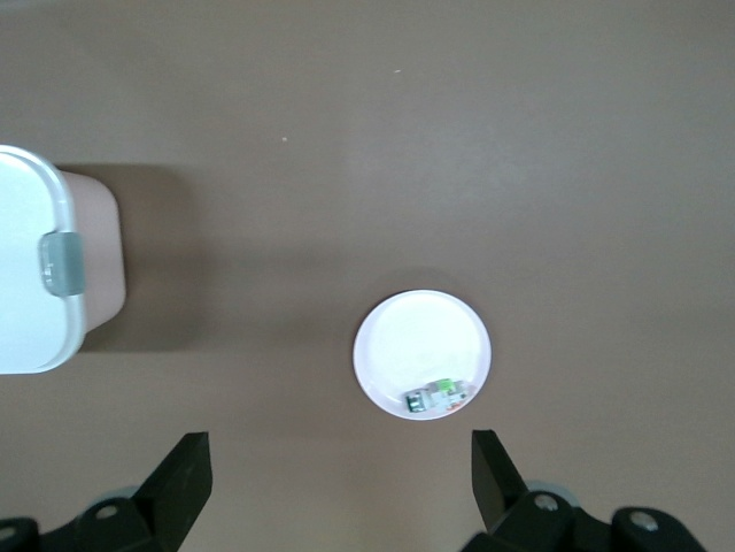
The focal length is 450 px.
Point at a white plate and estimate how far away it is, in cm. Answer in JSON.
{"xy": [422, 336], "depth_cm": 60.8}
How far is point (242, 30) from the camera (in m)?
0.56
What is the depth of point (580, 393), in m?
0.62
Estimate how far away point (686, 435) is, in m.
0.63
